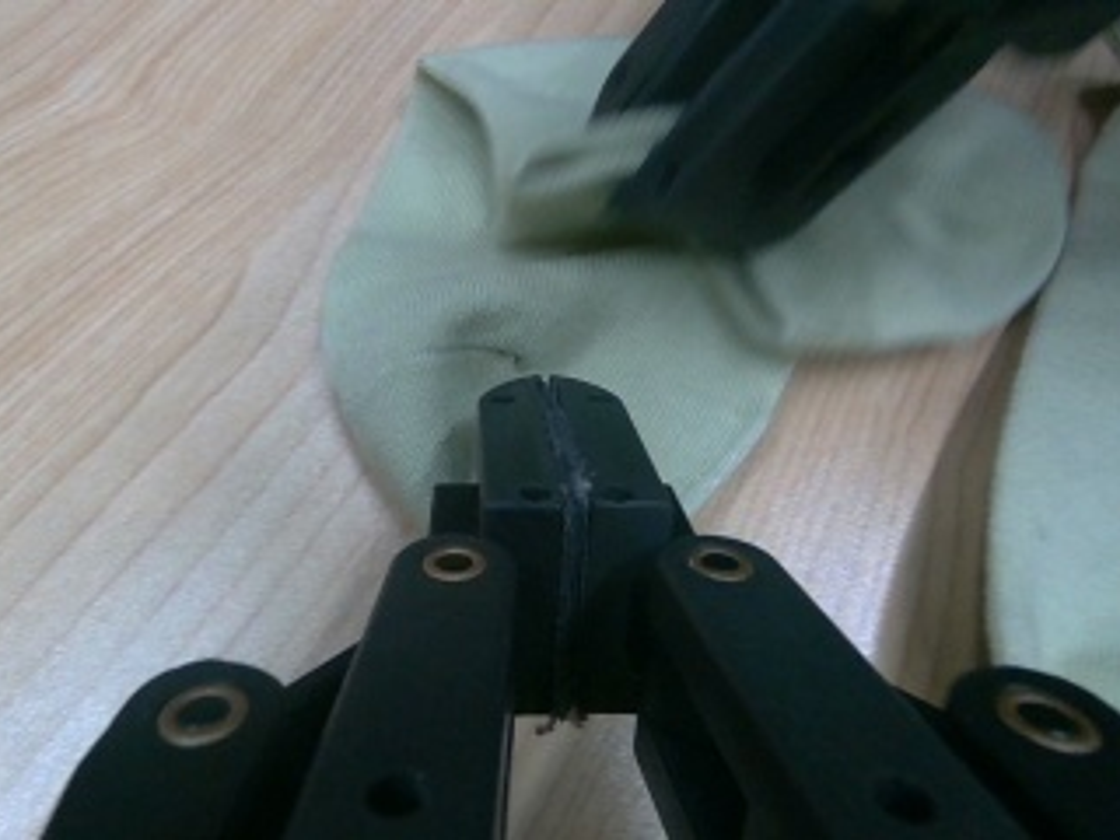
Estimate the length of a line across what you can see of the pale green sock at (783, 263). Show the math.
True span ≈ 12.2 cm
Edges: (331, 287), (1058, 250)
Span in pixels = √((1058 - 331)² + (287 - 250)²) = 728 px
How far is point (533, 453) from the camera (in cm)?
8.1
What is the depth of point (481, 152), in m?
0.128
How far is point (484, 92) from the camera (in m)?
0.131
